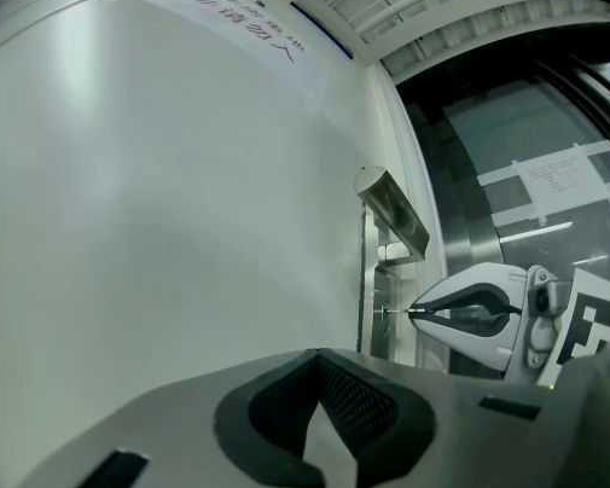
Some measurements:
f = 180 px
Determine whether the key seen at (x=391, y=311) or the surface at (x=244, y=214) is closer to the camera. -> The surface at (x=244, y=214)
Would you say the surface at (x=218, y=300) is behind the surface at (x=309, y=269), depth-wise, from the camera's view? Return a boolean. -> False
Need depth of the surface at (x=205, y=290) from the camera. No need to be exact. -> 87mm
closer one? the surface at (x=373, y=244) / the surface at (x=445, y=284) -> The surface at (x=445, y=284)
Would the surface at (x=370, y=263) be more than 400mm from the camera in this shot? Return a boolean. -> False
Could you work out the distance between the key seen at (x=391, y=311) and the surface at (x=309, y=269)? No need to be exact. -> 123mm
